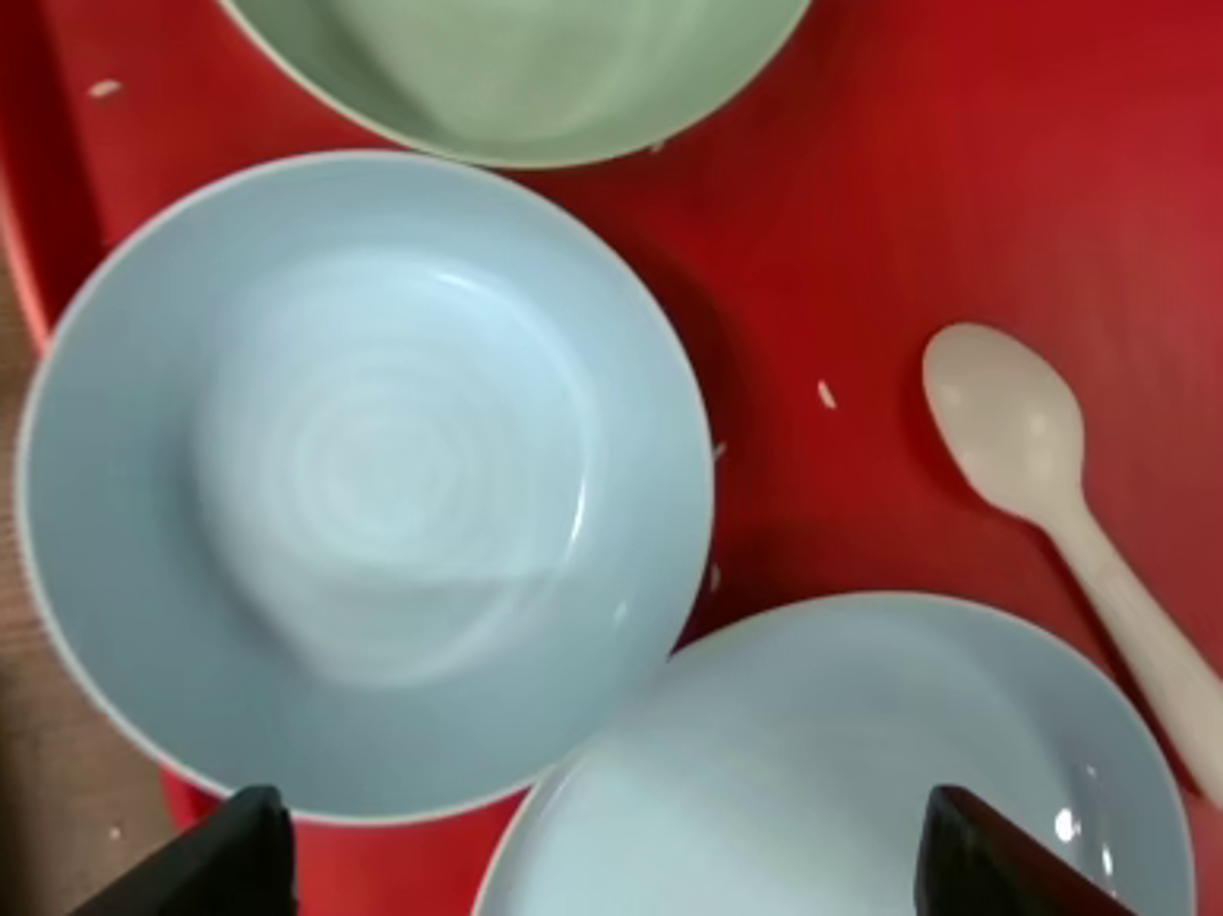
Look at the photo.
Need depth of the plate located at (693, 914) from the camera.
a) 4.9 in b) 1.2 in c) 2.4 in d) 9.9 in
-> d
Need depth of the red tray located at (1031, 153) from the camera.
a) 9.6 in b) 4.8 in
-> a
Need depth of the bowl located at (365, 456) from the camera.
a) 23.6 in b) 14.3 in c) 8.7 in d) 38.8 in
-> c
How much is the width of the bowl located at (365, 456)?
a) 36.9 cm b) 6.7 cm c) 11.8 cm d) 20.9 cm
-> c
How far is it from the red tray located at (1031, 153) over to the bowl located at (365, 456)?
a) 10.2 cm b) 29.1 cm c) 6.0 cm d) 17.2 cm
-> d
